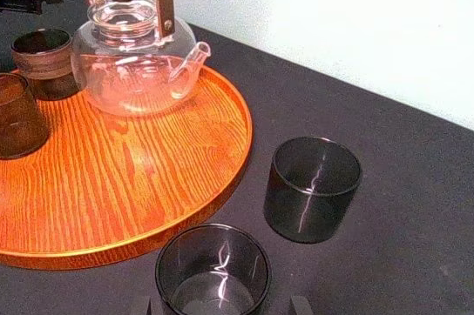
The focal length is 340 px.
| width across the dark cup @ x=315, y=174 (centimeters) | 6.0 |
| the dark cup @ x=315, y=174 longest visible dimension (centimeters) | 8.4 |
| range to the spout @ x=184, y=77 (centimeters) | 34.8 |
